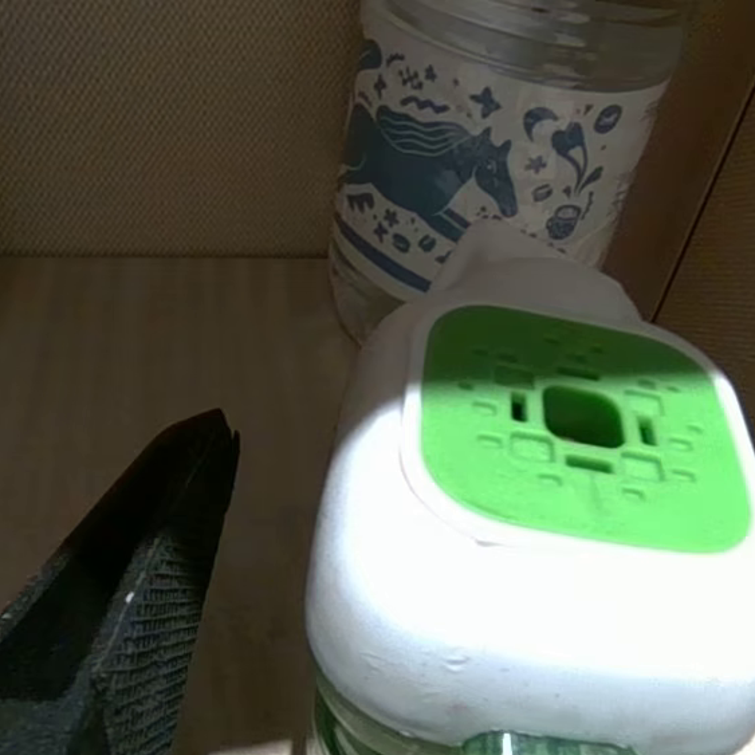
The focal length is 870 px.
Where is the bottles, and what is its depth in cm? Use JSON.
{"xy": [471, 148], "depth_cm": 17.1}
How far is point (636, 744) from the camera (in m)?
0.080
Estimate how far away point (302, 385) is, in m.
0.209
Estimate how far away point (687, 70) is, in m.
0.206
